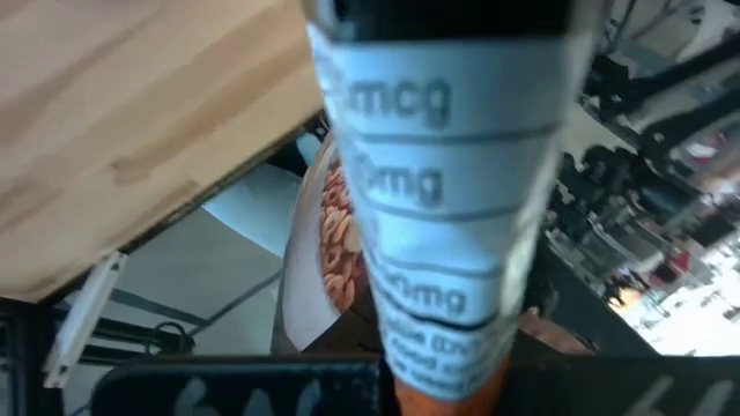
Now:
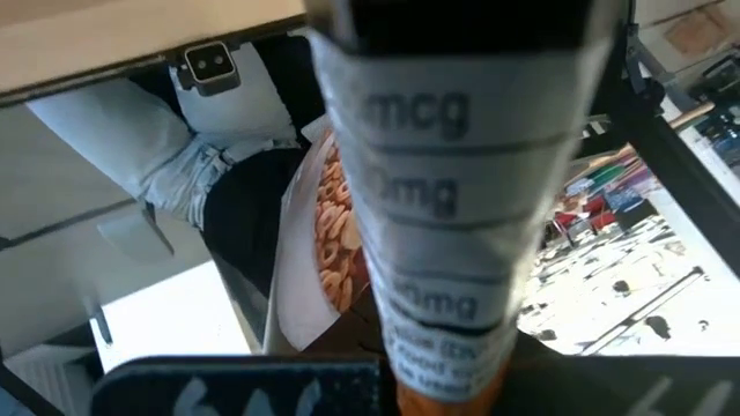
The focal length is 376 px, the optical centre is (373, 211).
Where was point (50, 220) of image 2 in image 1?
[230, 298]
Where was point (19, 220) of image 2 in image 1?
[210, 302]
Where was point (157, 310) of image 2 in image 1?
hidden
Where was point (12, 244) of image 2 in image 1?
[208, 323]
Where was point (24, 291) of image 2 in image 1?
hidden
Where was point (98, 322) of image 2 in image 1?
hidden
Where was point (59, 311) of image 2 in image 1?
hidden
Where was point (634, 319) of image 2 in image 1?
out of view
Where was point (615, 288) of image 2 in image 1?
out of view
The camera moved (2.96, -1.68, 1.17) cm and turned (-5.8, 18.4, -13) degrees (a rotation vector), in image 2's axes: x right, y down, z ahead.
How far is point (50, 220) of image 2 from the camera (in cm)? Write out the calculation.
In image 1: (230, 298)
Lens distortion: small
Corrected for the turn = (230, 298) rotated by (5.8, -18.4, 13) degrees = (55, 216)
Disparity in x = 55 − 50 = 5 px, too small to triangulate
Depth by eye ≈ 182.3 cm
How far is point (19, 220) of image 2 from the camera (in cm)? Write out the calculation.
In image 1: (210, 302)
Lens distortion: small
Corrected for the turn = (210, 302) rotated by (5.8, -18.4, 13) degrees = (25, 216)
Disparity in x = 25 − 19 = 6 px, too small to triangulate
Depth by eye ≈ 172.5 cm
